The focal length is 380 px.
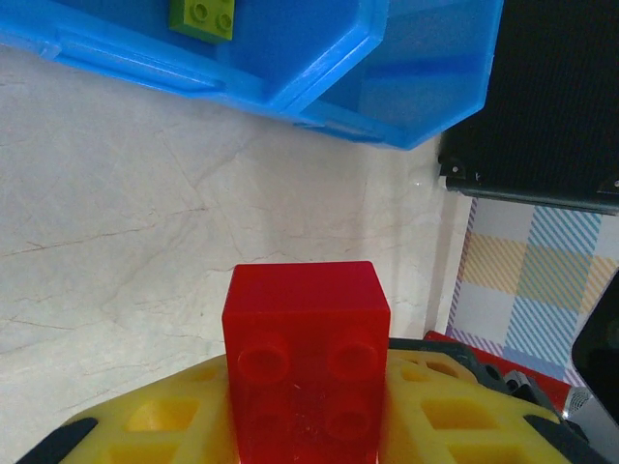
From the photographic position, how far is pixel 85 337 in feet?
0.728

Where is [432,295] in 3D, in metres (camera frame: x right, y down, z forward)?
(0.192, 0.092, 0.565)

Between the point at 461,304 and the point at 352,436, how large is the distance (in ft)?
2.156

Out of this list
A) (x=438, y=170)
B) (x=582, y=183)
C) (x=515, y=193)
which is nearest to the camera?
(x=582, y=183)

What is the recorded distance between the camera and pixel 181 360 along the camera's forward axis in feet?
0.894

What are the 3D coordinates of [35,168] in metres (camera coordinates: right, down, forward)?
(-0.135, -0.032, 0.188)

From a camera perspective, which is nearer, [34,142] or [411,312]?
[34,142]

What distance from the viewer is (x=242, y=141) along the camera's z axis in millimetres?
273

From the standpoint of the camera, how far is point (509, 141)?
425 mm

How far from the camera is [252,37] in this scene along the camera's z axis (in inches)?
8.67

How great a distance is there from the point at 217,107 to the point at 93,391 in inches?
7.73

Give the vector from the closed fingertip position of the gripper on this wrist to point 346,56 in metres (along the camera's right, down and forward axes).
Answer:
(0.020, -0.122, 0.093)

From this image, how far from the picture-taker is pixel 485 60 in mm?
276

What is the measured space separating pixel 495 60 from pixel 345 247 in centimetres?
29.0

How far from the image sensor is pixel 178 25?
209 millimetres

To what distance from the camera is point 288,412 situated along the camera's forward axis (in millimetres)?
75

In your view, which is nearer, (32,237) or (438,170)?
(32,237)

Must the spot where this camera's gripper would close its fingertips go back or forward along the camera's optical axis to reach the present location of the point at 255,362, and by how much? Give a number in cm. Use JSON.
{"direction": "back", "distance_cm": 2.3}

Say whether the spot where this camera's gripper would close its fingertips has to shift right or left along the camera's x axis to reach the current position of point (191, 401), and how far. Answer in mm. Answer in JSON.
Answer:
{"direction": "left", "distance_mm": 21}

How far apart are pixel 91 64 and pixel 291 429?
17.8cm

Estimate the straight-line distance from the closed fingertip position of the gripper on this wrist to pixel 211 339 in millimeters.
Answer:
213

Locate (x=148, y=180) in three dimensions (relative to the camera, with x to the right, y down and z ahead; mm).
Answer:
(-95, -32, 230)

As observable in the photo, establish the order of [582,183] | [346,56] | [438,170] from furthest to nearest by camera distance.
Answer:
1. [438,170]
2. [582,183]
3. [346,56]

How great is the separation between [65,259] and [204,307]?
3.97 inches

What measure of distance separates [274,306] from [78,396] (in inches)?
8.64

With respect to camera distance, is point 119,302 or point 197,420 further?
point 119,302

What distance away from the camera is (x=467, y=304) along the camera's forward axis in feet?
2.172
